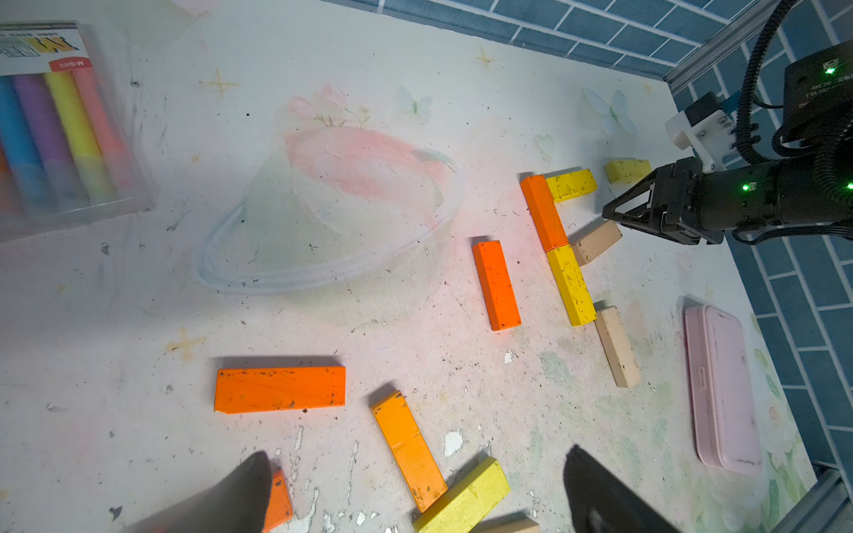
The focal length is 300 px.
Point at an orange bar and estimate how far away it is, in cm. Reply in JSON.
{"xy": [392, 413], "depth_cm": 24.9}
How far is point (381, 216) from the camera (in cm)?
29.6
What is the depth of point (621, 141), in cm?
48.3
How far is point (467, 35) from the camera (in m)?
0.399
